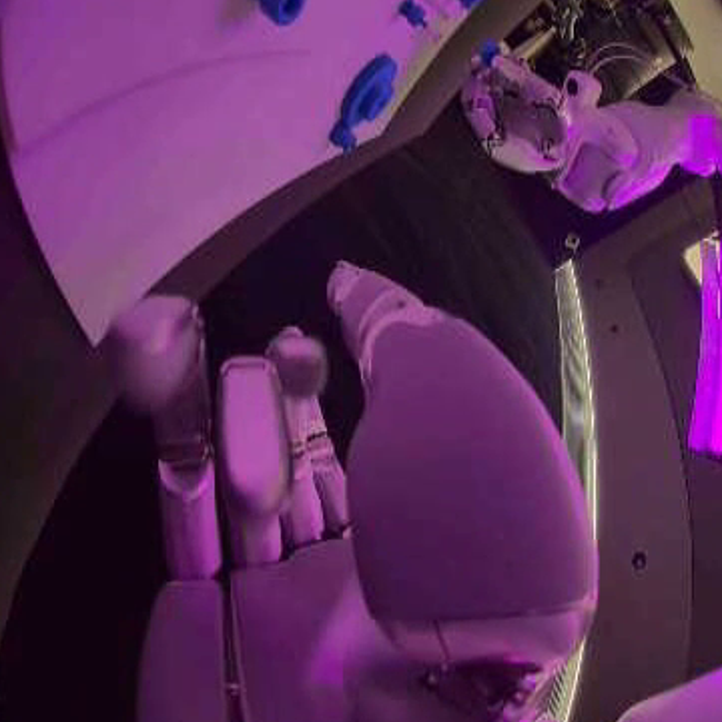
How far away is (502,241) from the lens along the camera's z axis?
1607 mm

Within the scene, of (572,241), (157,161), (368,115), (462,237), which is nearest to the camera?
(157,161)

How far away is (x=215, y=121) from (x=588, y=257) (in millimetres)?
2832

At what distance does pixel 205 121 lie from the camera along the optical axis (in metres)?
0.097

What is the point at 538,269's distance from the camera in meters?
1.875

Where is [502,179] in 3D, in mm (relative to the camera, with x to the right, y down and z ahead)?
(1233, -1302, 2002)

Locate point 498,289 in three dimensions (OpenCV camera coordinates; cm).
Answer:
(77.9, -33.3, 140.5)

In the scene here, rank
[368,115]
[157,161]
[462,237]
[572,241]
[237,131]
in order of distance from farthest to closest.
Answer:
[572,241], [462,237], [368,115], [237,131], [157,161]

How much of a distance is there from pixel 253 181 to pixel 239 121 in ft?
0.203

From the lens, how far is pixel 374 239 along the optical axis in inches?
39.65

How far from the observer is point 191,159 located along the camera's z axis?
10.7 cm

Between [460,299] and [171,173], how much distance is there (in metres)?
1.223

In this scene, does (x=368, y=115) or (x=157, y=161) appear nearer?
(x=157, y=161)

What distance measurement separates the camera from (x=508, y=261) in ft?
5.175

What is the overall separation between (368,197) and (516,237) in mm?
1381

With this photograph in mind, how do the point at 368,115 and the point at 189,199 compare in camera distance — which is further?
the point at 368,115

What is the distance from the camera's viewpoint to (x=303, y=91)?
0.466ft

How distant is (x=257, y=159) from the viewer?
16.1 cm

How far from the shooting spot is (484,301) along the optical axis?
1287 millimetres

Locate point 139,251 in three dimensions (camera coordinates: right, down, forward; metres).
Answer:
(-0.119, -0.048, 0.113)

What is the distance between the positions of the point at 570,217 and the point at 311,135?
2.683m

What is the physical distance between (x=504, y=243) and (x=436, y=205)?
26.33 inches

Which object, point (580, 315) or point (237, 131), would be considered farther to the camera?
point (580, 315)
